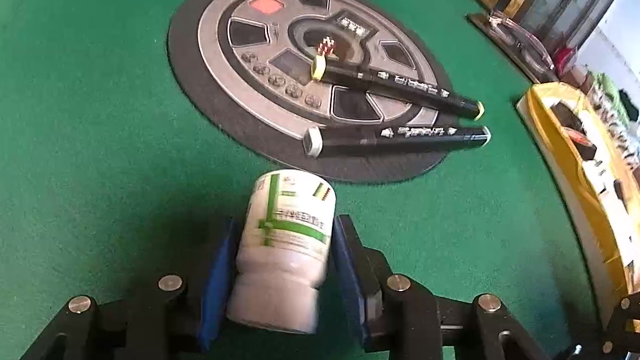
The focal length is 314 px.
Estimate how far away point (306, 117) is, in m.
0.17
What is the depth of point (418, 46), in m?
0.26
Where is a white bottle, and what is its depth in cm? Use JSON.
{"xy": [286, 245], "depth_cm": 9.3}
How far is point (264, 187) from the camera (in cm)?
10.6
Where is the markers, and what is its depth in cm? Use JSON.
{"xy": [399, 89], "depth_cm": 19.1}
